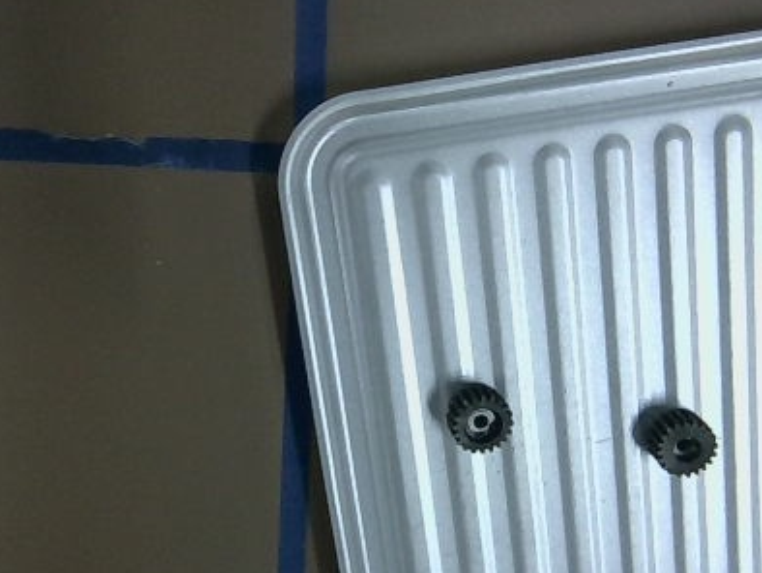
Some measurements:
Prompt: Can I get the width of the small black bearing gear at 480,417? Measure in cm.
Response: 2.1 cm.

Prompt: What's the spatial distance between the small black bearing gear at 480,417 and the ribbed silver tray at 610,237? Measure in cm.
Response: 7.5 cm.

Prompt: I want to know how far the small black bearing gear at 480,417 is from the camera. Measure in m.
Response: 0.310 m.

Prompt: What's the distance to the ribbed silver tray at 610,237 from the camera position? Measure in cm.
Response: 30.0 cm.

